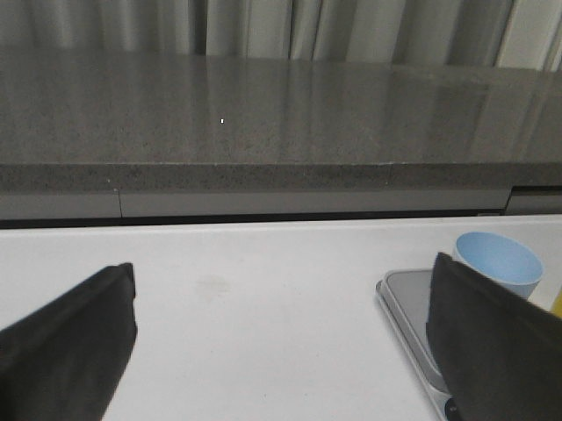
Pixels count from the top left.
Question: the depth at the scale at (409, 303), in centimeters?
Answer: I'd say 45 centimeters.

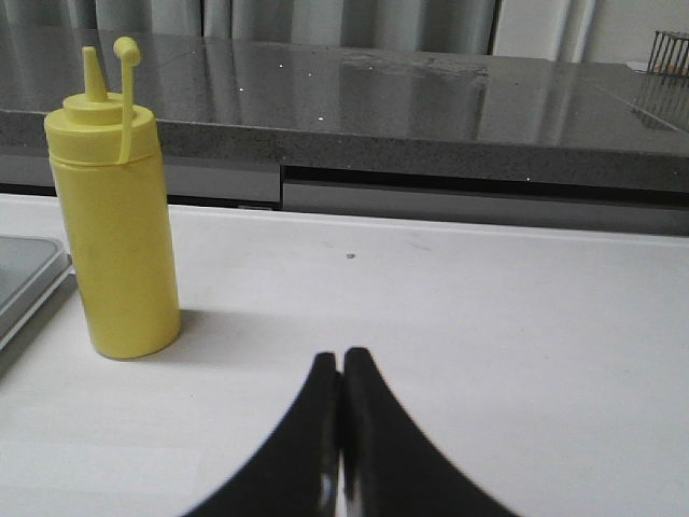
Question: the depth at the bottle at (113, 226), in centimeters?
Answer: I'd say 32 centimeters.

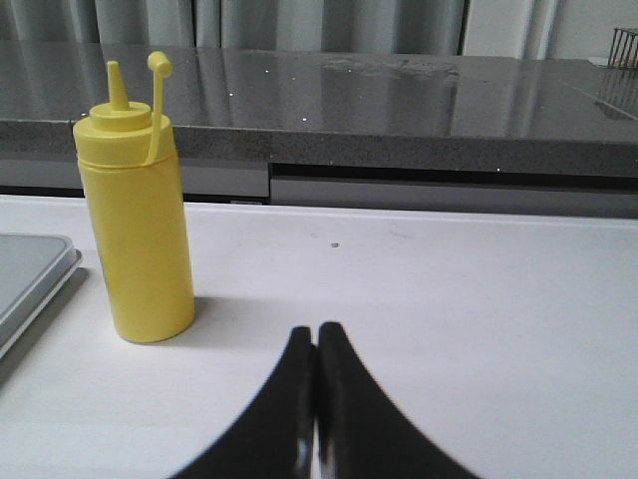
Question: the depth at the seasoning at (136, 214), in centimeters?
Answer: I'd say 32 centimeters.

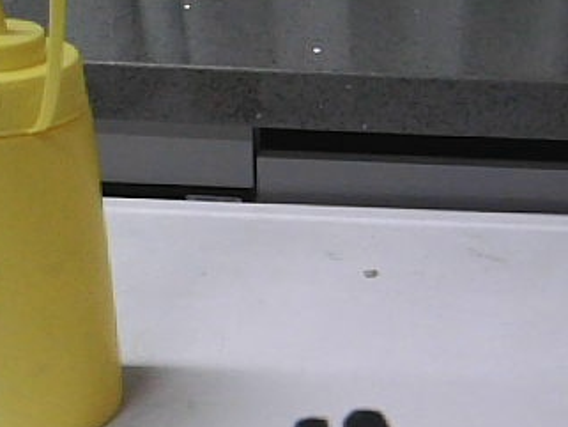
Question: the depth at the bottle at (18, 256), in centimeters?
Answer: I'd say 33 centimeters.

